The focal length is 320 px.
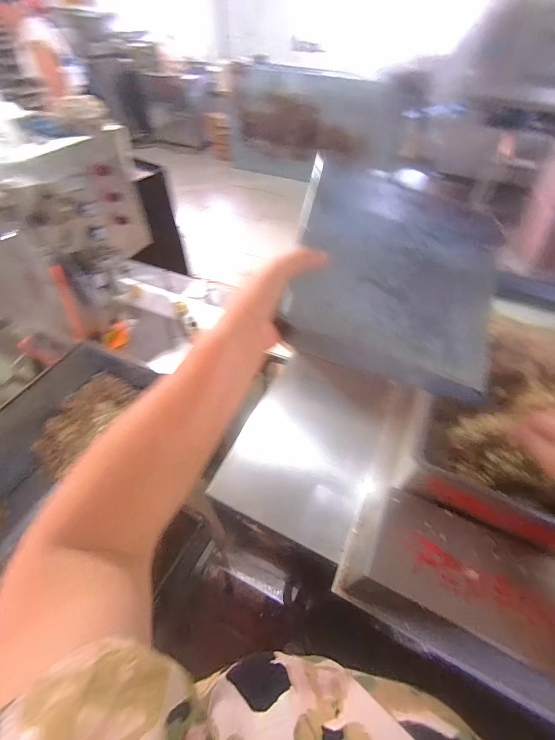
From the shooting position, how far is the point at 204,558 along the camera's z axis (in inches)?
51.29

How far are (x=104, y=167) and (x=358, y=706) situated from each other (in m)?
1.34

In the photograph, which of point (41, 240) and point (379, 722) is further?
point (41, 240)

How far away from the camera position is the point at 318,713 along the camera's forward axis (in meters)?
0.24

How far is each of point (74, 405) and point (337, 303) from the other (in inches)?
35.09

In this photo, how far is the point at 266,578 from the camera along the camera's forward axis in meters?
1.33

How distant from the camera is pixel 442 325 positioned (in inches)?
15.02

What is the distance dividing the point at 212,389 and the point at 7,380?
2609 millimetres

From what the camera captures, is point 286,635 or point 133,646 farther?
point 286,635

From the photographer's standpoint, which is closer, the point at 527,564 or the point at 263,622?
the point at 527,564

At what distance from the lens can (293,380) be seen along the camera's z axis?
80.0 cm

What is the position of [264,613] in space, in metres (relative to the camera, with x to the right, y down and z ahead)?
(-0.048, 0.875, 1.146)

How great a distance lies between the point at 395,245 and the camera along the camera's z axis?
1.307 feet

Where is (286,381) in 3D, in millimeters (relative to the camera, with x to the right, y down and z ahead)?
(24, 28, 803)

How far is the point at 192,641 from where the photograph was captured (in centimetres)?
110.6

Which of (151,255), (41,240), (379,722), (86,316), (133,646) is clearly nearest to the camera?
(133,646)

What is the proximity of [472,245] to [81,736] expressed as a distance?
0.53m

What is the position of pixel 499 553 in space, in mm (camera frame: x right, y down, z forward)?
(276, 228, 396)

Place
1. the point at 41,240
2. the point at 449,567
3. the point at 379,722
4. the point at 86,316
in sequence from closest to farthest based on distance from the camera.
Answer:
the point at 379,722 → the point at 449,567 → the point at 41,240 → the point at 86,316

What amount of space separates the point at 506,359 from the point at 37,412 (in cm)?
114.8

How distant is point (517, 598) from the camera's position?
0.37m

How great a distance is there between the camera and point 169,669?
179 mm

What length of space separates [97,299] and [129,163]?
0.49m
